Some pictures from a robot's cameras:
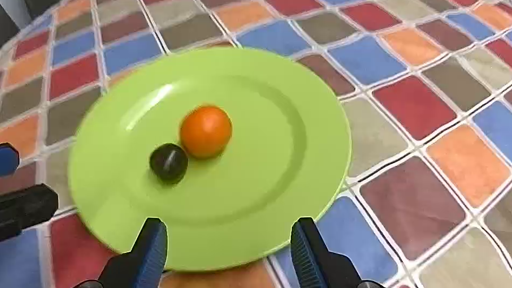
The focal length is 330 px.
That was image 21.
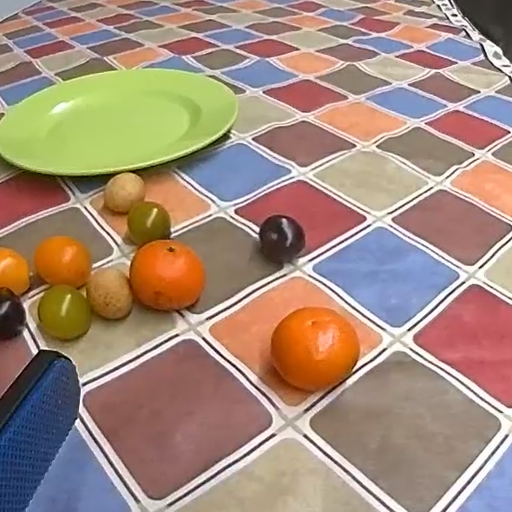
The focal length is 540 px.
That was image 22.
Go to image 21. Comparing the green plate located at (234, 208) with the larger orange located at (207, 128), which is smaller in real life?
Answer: The larger orange
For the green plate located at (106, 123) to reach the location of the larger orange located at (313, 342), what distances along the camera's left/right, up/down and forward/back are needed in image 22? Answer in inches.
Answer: 7.1 in right; 5.0 in down; 9.2 in back
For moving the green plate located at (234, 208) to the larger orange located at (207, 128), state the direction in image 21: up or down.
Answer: Up
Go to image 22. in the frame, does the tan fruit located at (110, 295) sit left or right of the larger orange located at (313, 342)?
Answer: Left
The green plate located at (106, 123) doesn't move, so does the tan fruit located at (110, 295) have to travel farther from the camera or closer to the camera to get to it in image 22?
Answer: Farther
